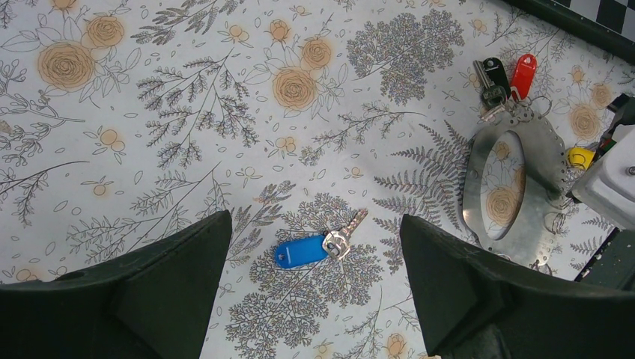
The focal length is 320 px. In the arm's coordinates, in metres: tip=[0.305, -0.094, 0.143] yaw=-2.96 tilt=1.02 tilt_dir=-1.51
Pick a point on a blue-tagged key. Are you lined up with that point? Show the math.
Blue-tagged key: at (305, 250)
Where the gripper would land if lowered vertically: (285, 224)
Offset right in the picture ≈ 0.015 m
Offset up in the picture ≈ -0.021 m
Picture right, in the arm's axes = (cos(yaw), sin(yaw)) = (cos(-2.96), sin(-2.96)) = (-0.984, -0.181)
Picture up, in the arm's axes = (-sin(yaw), cos(yaw)) = (0.181, -0.984)
Move = offset right * picture right + offset up * picture up = 0.015 * (-0.984, -0.181) + (-0.021) * (0.181, -0.984) = (-0.019, 0.018) m
Goal = tip + move = (0.305, -0.094) + (-0.019, 0.018) = (0.286, -0.076) m
Length of the move = sqrt((-0.019)^2 + 0.018^2) = 0.026 m
Lined up (within 0.02 m)? 0.026 >= 0.02, so no
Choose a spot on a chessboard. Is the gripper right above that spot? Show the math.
Chessboard: at (598, 20)
Where the gripper would land if lowered vertically: (285, 224)
Offset right in the picture ≈ 0.332 m
Offset up in the picture ≈ 0.222 m
Picture right, in the arm's axes = (cos(yaw), sin(yaw)) = (cos(-2.96), sin(-2.96)) = (-0.984, -0.181)
Picture up, in the arm's axes = (-sin(yaw), cos(yaw)) = (0.181, -0.984)
Move = offset right * picture right + offset up * picture up = 0.332 * (-0.984, -0.181) + 0.222 * (0.181, -0.984) = (-0.287, -0.279) m
Goal = tip + move = (0.305, -0.094) + (-0.287, -0.279) = (0.018, -0.373) m
Length of the move = sqrt((-0.287)^2 + (-0.279)^2) = 0.400 m
Lined up (within 0.02 m)? 0.400 >= 0.02, so no
